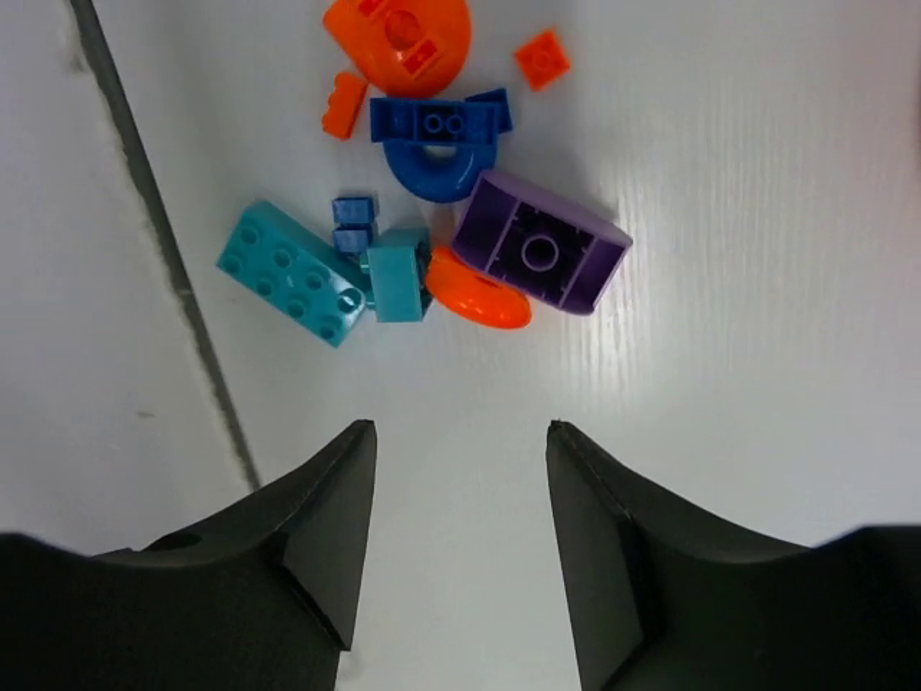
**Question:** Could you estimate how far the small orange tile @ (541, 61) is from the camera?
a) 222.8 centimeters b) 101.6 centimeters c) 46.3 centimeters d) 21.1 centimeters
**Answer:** d

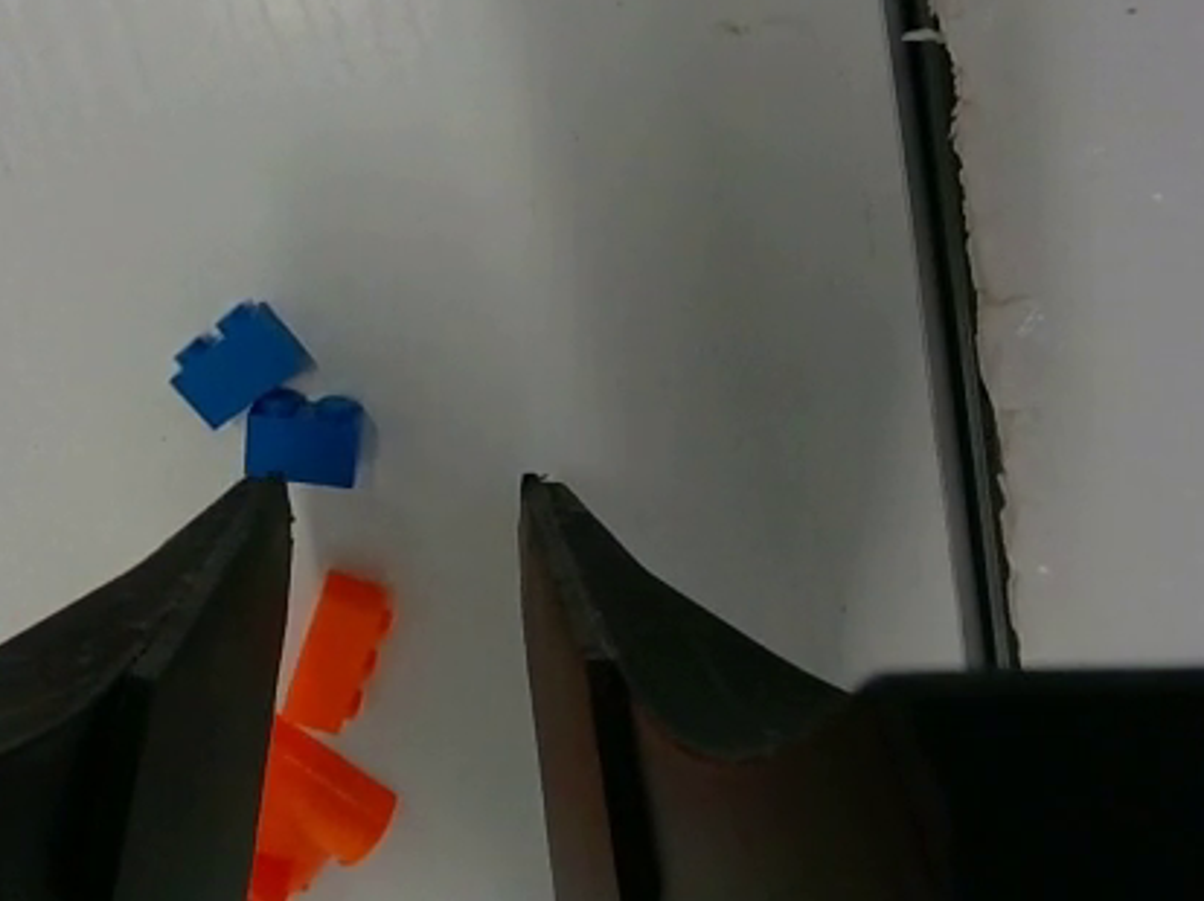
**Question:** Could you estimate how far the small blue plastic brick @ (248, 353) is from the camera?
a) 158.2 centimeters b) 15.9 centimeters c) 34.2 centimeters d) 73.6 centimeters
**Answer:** b

